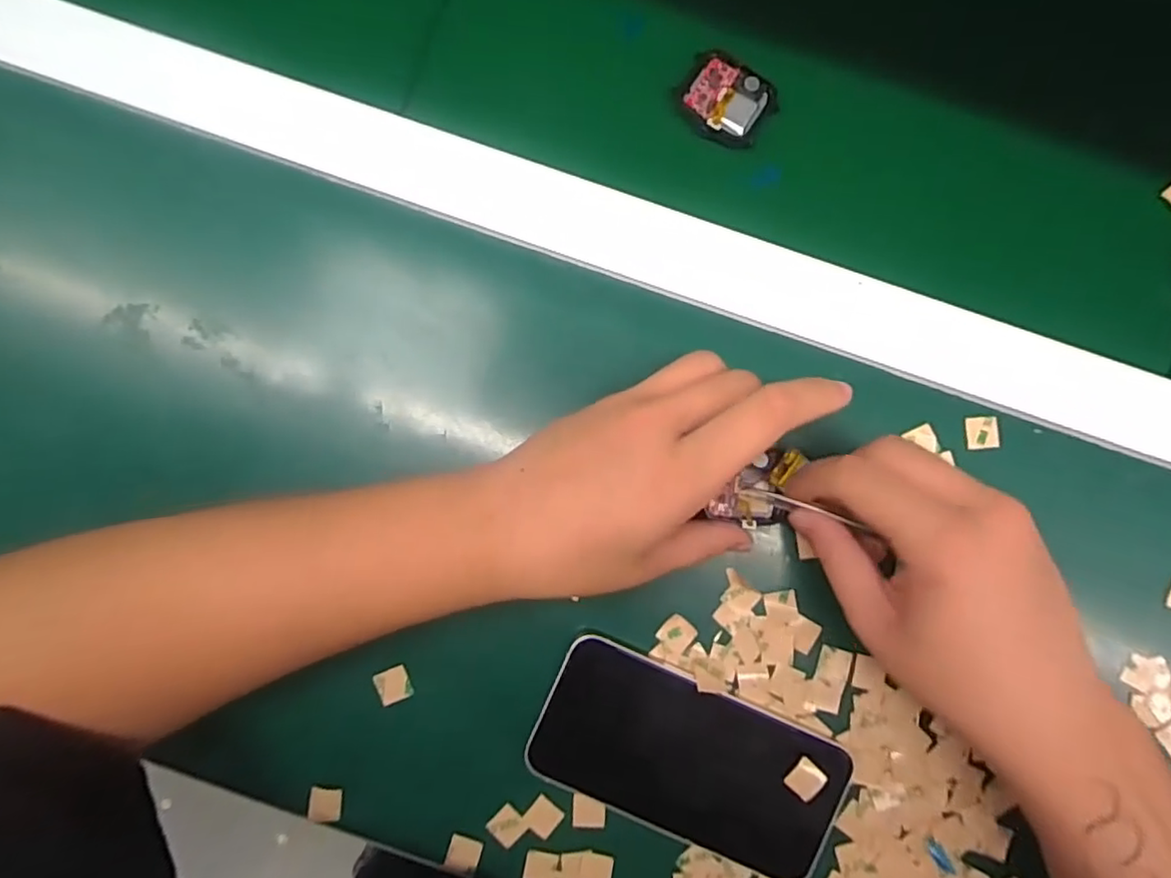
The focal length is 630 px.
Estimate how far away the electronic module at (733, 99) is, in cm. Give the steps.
Edge pixels: (695, 62), (776, 110)
Actual span ≈ 4.7 cm
Span in the image = √((776 - 695)² + (110 - 62)²) = 94 px
Distance = focal length × actual span / span in the image = 630 × 4.7 / 94 = 31.5 cm
